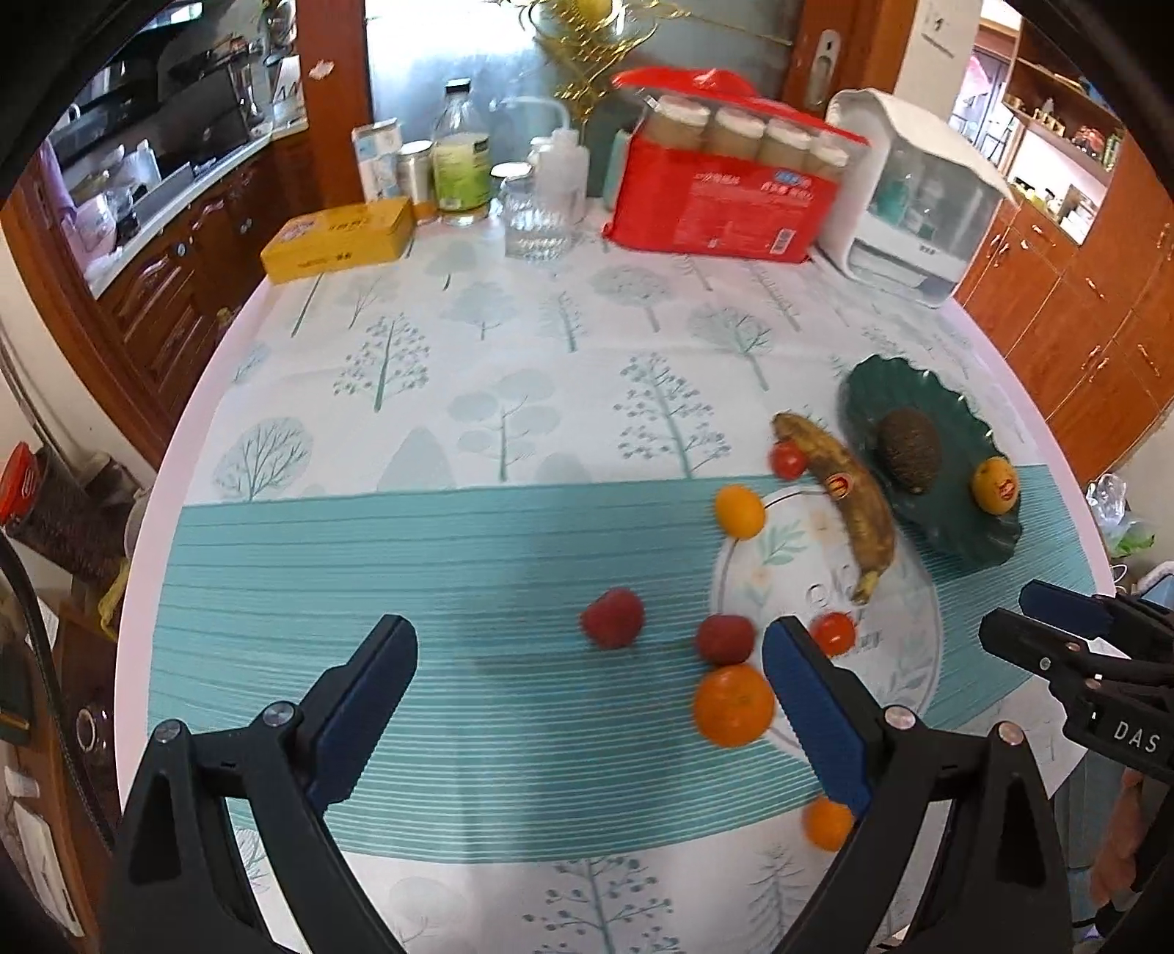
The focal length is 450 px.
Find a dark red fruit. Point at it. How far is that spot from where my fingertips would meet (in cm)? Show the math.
Where the fingertips would meet: pixel (583, 614), depth ~ 13.1 cm
Dark red fruit: pixel (613, 621), depth ~ 22.5 cm
Ahead = object depth - fingertip depth = 22.5 - 13.1 = 9.4 cm
Right of the fingertips ~ 1.5 cm
Down from the fingertips ~ 2.9 cm
Distance = sqrt(ahead**2 + right**2 + down**2) = sqrt(9.4**2 + 1.5**2 + 2.9**2) = 10.0 cm
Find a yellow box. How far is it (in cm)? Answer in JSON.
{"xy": [332, 240], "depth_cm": 39.7}
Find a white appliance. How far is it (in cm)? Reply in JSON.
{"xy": [907, 223], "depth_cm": 42.2}
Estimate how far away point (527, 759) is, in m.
0.209
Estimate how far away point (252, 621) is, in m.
0.226
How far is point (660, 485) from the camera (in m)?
0.305
